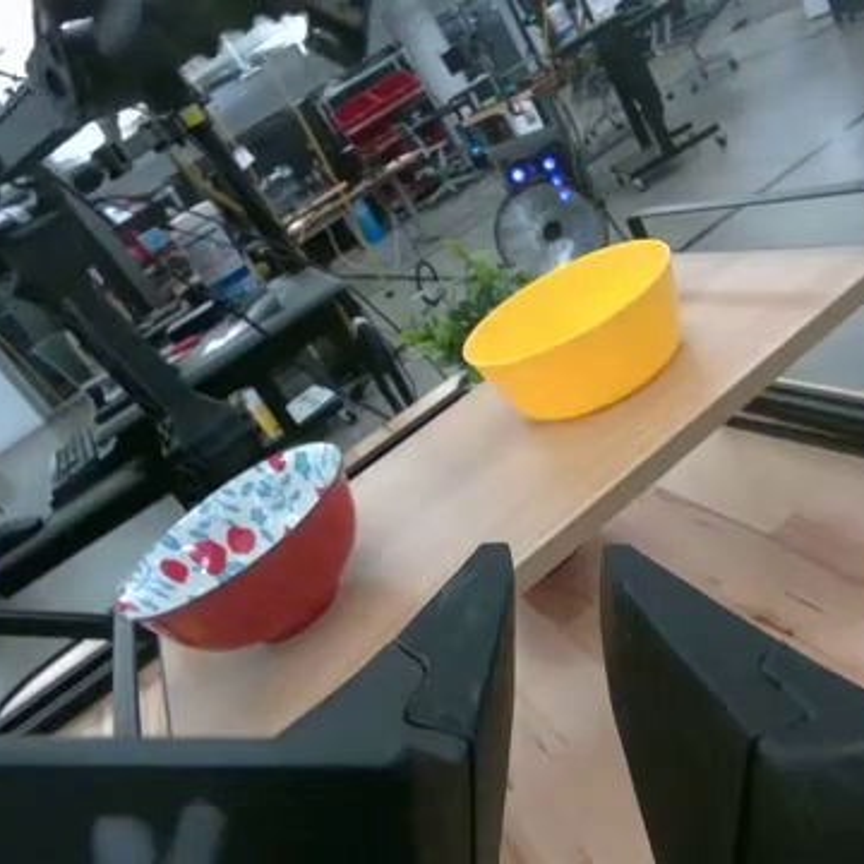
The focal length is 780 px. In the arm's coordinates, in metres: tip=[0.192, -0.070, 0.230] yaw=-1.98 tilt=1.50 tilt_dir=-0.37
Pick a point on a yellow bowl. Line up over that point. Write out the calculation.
Yellow bowl: pixel (577, 339)
Going straight down, the gripper lands: below the image
Offset right in the image ~ 0.008 m
Offset up in the image ~ 0.256 m
Image right, in the arm's axes = (cos(yaw), sin(yaw)) = (cos(-1.98), sin(-1.98)) = (-0.398, -0.917)
Image up, in the arm's axes = (-sin(yaw), cos(yaw)) = (0.917, -0.398)
Move = offset right * image right + offset up * image up = 0.008 * (-0.398, -0.917) + 0.256 * (0.917, -0.398) = (0.232, -0.109) m
New position = tip + move = (0.192, -0.070) + (0.232, -0.109) = (0.424, -0.179) m
Length of the move = sqrt(0.232**2 + (-0.109)**2) = 0.256 m
Lined up to begin with (within 0.02 m)? 0.256 >= 0.02, so no
